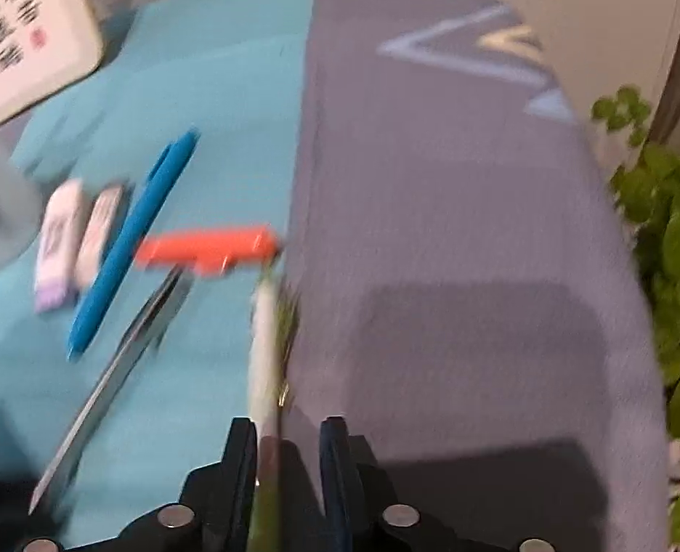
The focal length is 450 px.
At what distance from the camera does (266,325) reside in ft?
0.517

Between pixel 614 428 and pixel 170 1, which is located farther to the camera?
pixel 170 1

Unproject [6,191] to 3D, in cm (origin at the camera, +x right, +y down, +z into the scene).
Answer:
(-19.4, -5.5, 20.7)

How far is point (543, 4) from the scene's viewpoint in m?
0.526

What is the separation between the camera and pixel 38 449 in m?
0.154

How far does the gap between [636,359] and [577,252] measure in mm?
51

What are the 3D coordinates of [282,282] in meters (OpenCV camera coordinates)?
(-0.024, 0.002, 0.183)

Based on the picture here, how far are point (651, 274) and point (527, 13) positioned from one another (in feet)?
1.356

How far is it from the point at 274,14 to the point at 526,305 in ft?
1.002

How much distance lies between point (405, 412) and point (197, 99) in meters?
0.235

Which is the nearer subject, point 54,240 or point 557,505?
point 557,505

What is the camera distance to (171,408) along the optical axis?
158mm

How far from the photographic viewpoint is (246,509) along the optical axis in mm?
83

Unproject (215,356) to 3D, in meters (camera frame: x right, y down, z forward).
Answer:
(-0.049, 0.031, 0.168)

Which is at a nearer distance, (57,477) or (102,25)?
(57,477)

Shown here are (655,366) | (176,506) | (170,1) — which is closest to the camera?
(176,506)

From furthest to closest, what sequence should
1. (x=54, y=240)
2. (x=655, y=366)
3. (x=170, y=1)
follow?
(x=170, y=1), (x=54, y=240), (x=655, y=366)

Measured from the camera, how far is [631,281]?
0.527 feet

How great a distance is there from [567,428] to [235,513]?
117mm

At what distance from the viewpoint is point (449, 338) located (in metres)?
0.160

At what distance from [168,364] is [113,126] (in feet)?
0.655

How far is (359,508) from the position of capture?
0.080 m

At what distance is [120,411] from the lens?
0.160 metres
